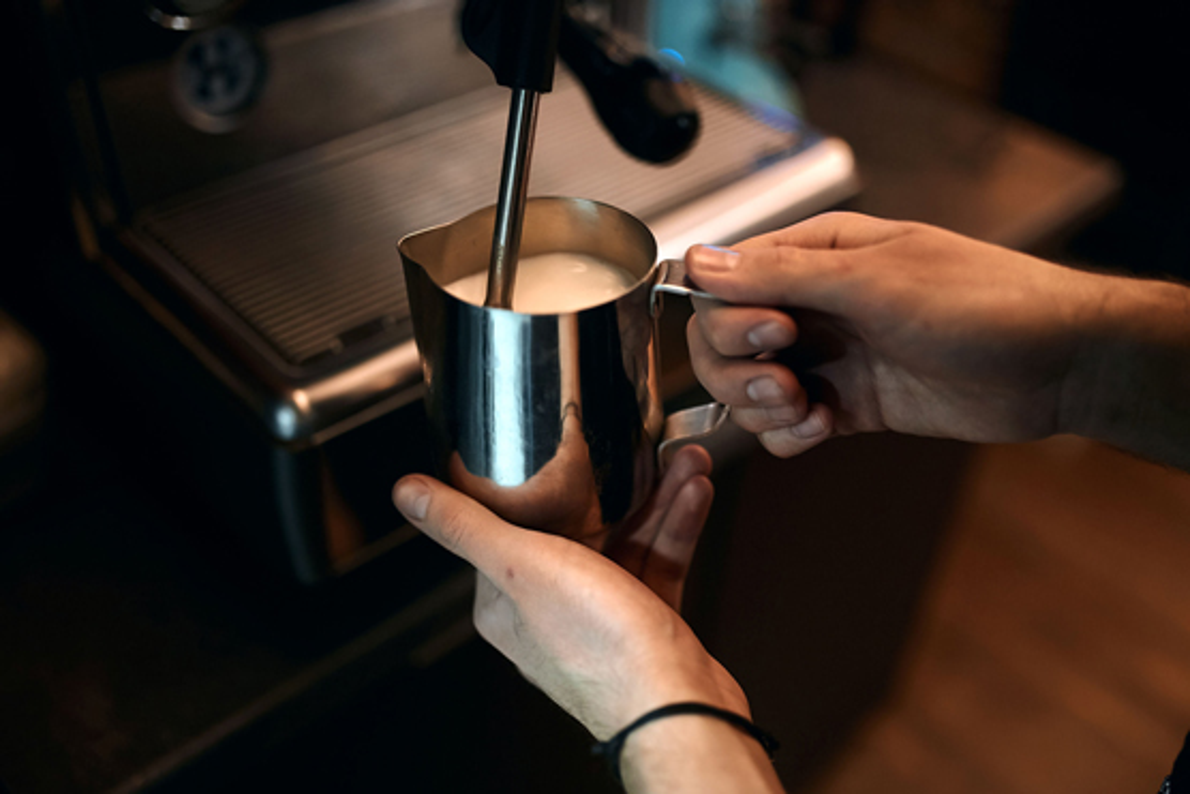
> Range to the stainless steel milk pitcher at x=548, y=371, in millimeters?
~502 mm
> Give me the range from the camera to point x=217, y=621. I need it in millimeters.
~646 mm
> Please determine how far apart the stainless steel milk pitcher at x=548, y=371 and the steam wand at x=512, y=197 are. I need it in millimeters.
~60 mm
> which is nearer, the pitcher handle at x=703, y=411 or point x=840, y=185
The pitcher handle at x=703, y=411
